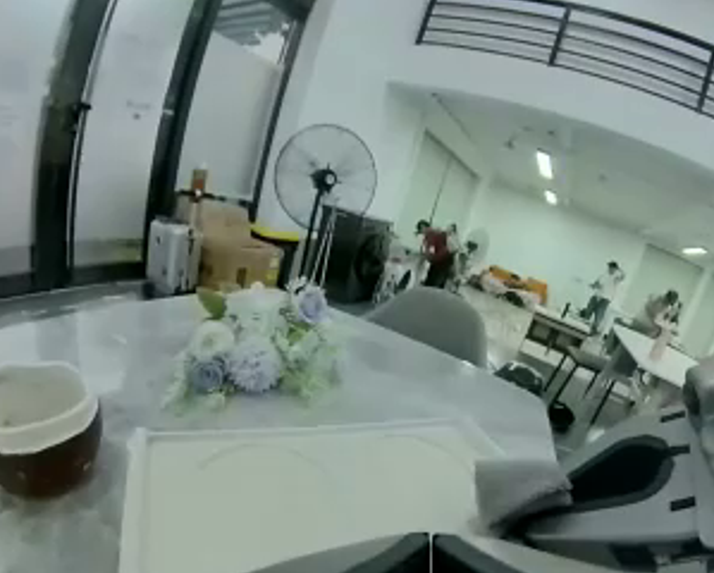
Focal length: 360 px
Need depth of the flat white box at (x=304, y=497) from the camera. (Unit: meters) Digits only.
0.18
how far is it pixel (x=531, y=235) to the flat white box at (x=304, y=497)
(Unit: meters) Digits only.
5.78
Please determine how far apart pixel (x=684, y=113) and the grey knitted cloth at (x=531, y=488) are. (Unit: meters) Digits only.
4.00
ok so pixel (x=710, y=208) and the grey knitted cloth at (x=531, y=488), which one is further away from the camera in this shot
pixel (x=710, y=208)
